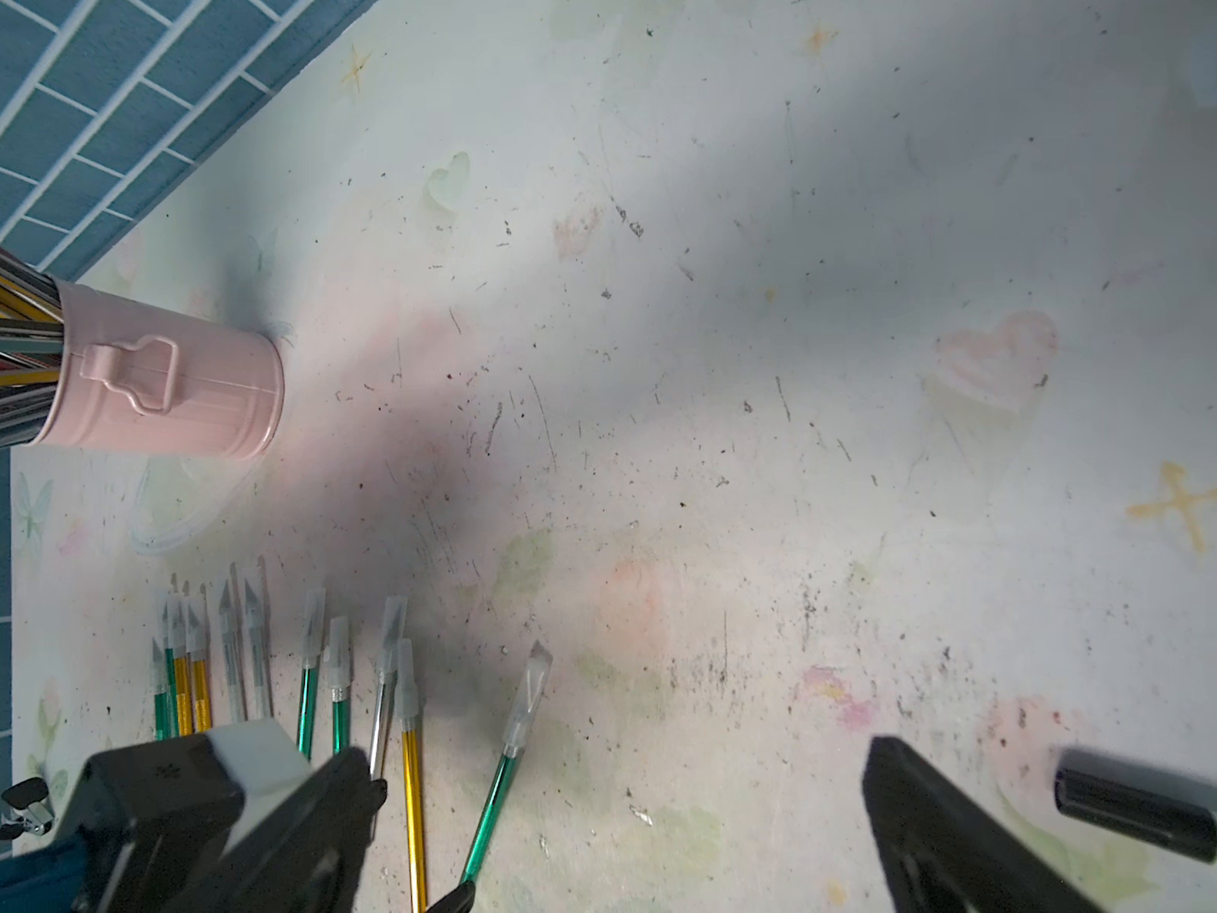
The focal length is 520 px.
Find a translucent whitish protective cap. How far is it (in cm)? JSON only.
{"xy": [540, 660], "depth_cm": 27.0}
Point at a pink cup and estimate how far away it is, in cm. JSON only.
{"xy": [171, 382], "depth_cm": 31.7}
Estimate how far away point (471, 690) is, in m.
0.290
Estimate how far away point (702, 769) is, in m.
0.228
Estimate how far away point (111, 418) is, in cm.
30.1
